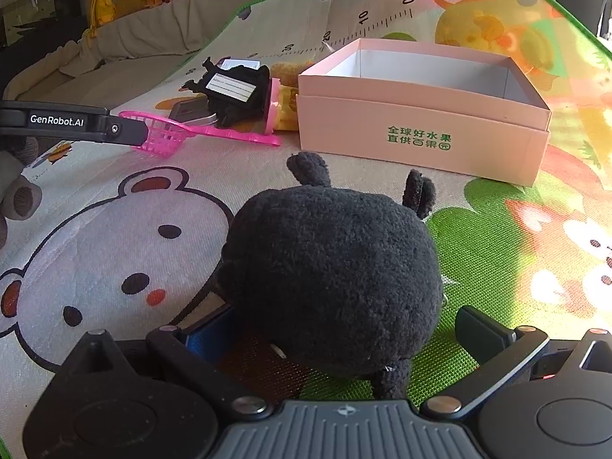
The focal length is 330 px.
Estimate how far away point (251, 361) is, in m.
0.139
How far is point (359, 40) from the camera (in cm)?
37.2
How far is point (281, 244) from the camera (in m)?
0.104
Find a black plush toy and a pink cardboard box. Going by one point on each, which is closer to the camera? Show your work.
Black plush toy: at (333, 275), depth ~ 10.1 cm
Pink cardboard box: at (458, 109), depth ~ 22.0 cm
Comparison: 10.1 < 22.0
Closer: black plush toy
